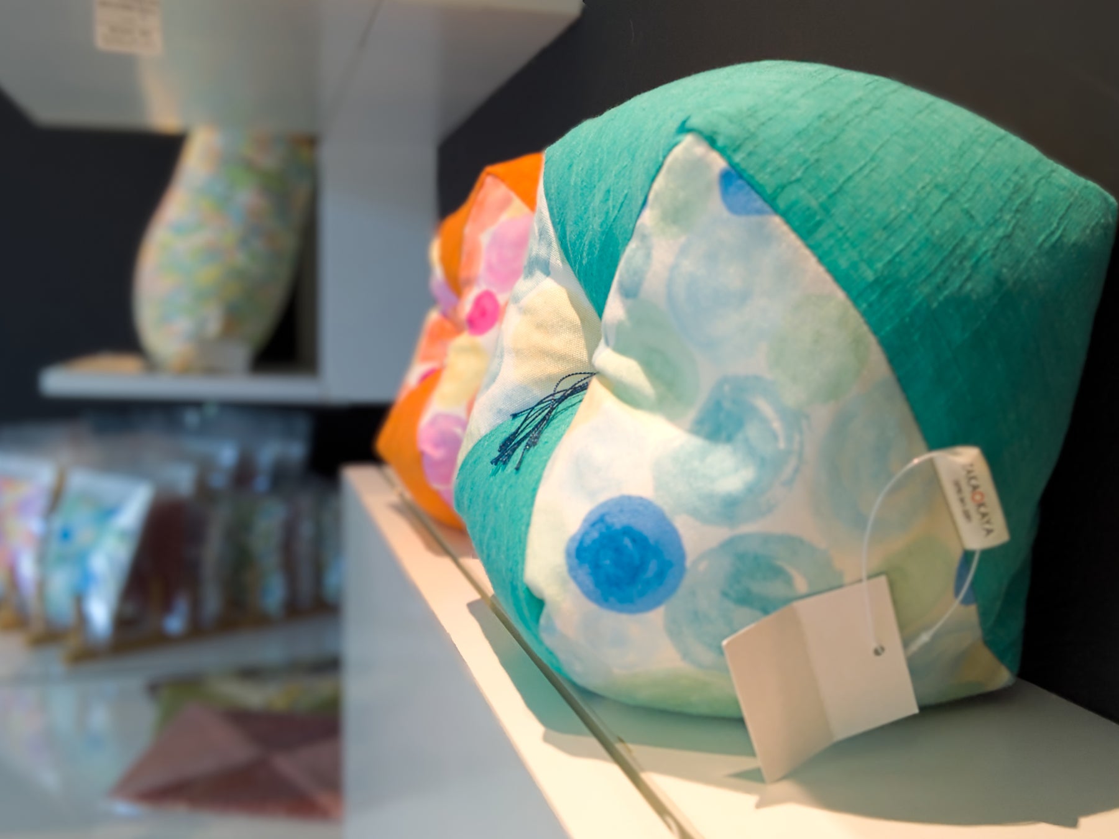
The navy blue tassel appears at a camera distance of 0.568 m.
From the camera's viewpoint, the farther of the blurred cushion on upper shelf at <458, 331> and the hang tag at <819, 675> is the blurred cushion on upper shelf.
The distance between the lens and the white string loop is 0.494 m.
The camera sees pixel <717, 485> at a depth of 0.489 m.
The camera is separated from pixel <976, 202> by 0.486 m.
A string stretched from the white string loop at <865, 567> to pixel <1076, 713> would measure 0.119 m.
